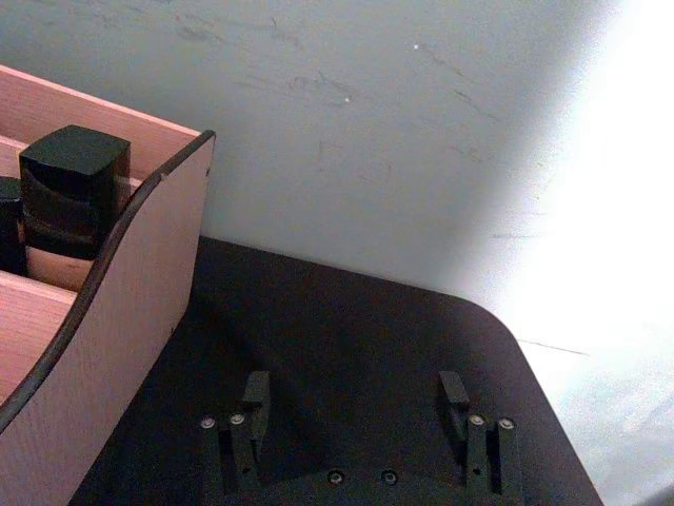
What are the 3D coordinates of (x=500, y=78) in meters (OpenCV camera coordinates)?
(0.128, -0.135, 0.318)

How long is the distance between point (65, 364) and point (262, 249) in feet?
0.879

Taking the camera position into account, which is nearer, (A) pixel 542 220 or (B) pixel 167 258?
(B) pixel 167 258

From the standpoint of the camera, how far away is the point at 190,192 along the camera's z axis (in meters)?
0.221

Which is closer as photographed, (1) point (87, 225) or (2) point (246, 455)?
(2) point (246, 455)

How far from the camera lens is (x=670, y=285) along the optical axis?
1.461 feet

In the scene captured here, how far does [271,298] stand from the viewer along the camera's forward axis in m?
0.338

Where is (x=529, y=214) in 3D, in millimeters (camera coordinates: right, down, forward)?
(184, -37, 390)

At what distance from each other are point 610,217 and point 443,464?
28.6cm

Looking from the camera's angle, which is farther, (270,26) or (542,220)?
(542,220)

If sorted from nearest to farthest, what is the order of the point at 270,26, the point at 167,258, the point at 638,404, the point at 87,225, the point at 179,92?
the point at 87,225 → the point at 167,258 → the point at 270,26 → the point at 179,92 → the point at 638,404

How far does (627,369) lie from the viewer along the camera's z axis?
1.723ft

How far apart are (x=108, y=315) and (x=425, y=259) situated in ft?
1.019

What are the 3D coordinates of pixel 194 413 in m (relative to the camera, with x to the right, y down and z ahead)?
(-0.082, 0.093, 0.240)

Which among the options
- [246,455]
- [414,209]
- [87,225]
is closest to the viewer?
[246,455]

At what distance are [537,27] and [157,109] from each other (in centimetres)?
29.3

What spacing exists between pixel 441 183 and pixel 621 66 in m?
0.158

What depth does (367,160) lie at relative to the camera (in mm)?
354

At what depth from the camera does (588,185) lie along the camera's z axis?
373 millimetres

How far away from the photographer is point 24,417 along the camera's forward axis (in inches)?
4.91

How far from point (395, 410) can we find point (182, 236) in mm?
186

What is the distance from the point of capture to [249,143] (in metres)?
0.343

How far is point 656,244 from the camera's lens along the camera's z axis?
41.3 cm
